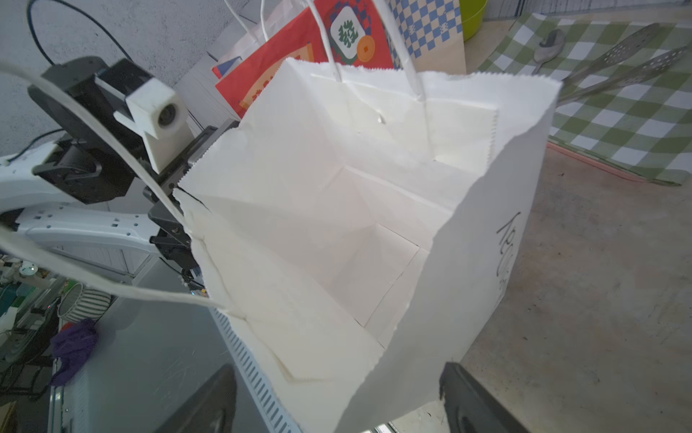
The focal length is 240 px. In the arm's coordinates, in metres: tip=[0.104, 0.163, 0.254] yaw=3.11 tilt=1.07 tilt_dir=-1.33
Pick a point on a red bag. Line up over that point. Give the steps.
Red bag: at (351, 20)
Spot straight below the gripper: (432, 381)
Gap right in the image ≈ -0.001 m
Gap up in the image ≈ 0.333 m
Image right, in the arm's axes = (cos(yaw), sin(yaw)) = (cos(3.11), sin(3.11)) = (-1.000, 0.032)
Image up, in the arm's axes = (-sin(yaw), cos(yaw)) = (-0.032, -1.000)
Move = gap right * image right + gap up * image up = -0.001 * (-1.000, 0.032) + 0.333 * (-0.032, -1.000) = (-0.010, -0.333) m
New position = tip + move = (0.104, 0.163) + (-0.010, -0.333) = (0.094, -0.170) m
Length of the move = sqrt((-0.010)^2 + (-0.333)^2) = 0.333 m
Lined up before moving (within 0.02 m)? 0.333 >= 0.02, so no
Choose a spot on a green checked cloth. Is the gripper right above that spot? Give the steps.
Green checked cloth: at (628, 127)
Spot straight below the gripper: (432, 381)
Gap right in the image ≈ 0.277 m
Gap up in the image ≈ 0.254 m
Image right, in the arm's axes = (cos(yaw), sin(yaw)) = (cos(3.11), sin(3.11)) = (-1.000, 0.032)
Image up, in the arm's axes = (-sin(yaw), cos(yaw)) = (-0.032, -1.000)
Move = gap right * image right + gap up * image up = 0.277 * (-1.000, 0.032) + 0.254 * (-0.032, -1.000) = (-0.285, -0.245) m
New position = tip + move = (0.104, 0.163) + (-0.285, -0.245) = (-0.181, -0.082) m
Length of the move = sqrt((-0.285)^2 + (-0.245)^2) = 0.376 m
Lined up (within 0.02 m)? 0.376 >= 0.02, so no
